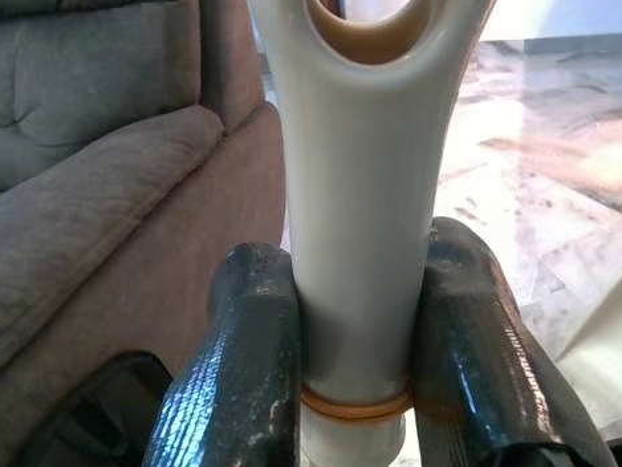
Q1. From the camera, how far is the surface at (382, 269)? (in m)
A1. 0.07 m

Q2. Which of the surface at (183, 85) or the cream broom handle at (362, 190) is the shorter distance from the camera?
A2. the cream broom handle at (362, 190)

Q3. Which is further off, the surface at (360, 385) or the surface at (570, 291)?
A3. the surface at (570, 291)

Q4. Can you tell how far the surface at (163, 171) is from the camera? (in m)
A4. 0.81 m

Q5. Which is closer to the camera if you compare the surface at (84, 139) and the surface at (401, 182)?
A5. the surface at (401, 182)

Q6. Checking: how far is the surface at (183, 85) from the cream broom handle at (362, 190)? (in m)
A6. 0.90 m

